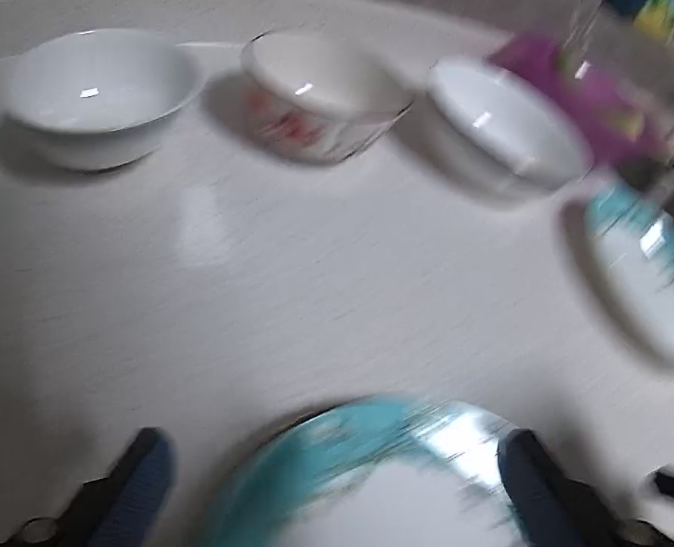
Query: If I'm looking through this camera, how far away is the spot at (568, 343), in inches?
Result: 11.5
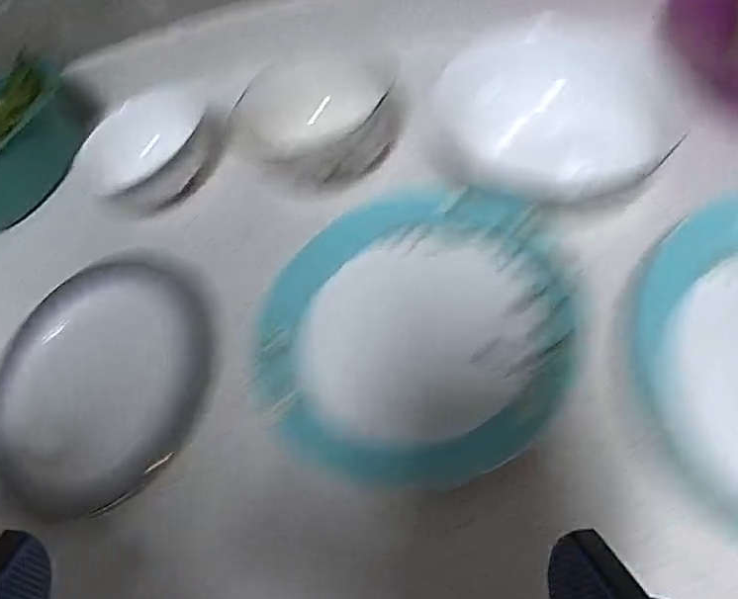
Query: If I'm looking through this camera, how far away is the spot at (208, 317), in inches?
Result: 13.2
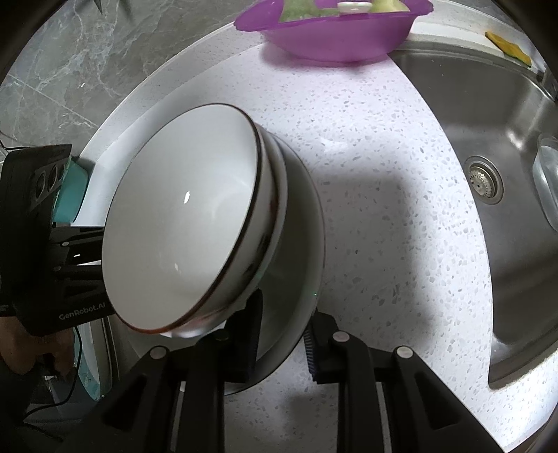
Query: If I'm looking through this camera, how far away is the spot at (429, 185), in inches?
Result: 4.1
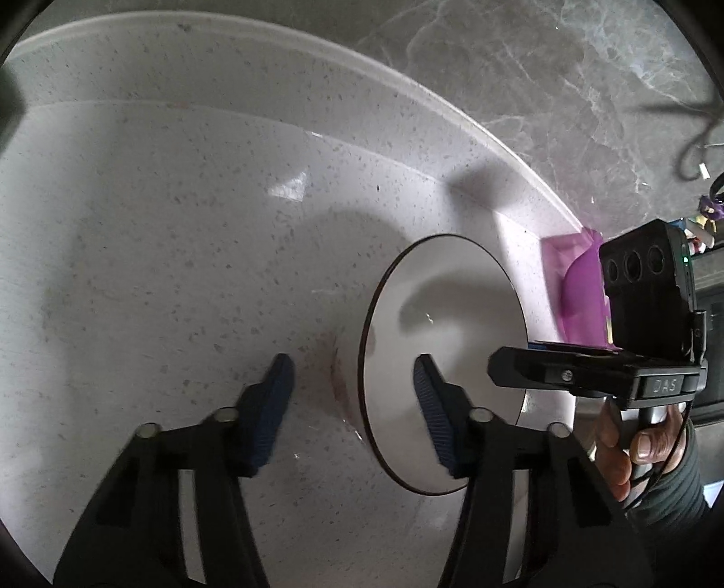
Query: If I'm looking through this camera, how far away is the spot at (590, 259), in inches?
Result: 10.1
